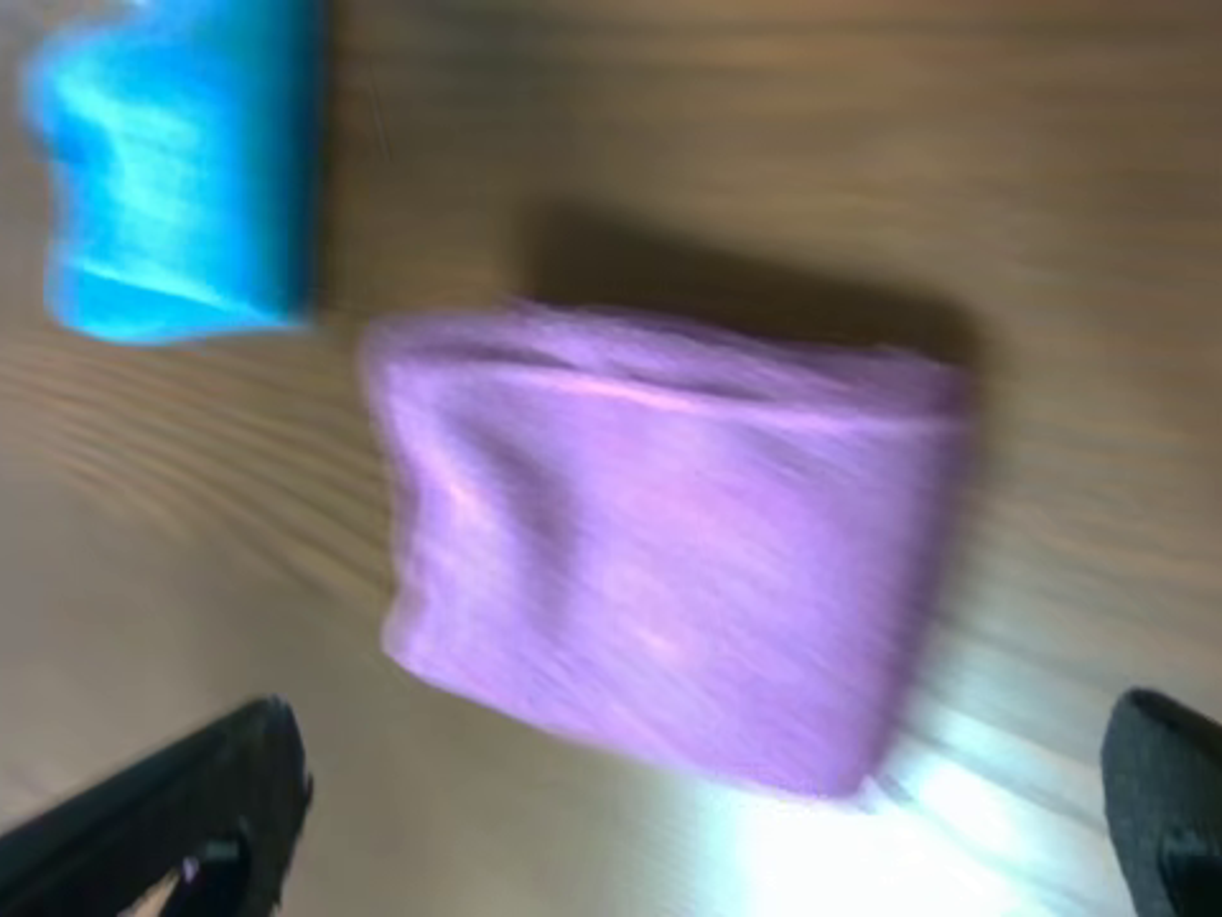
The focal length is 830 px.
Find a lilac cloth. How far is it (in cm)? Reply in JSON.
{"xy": [675, 508], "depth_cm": 19.7}
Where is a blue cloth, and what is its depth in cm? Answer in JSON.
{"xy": [171, 90], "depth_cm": 31.8}
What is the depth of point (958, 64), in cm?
19.1
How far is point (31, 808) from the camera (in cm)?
50.7
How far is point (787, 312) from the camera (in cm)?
21.8
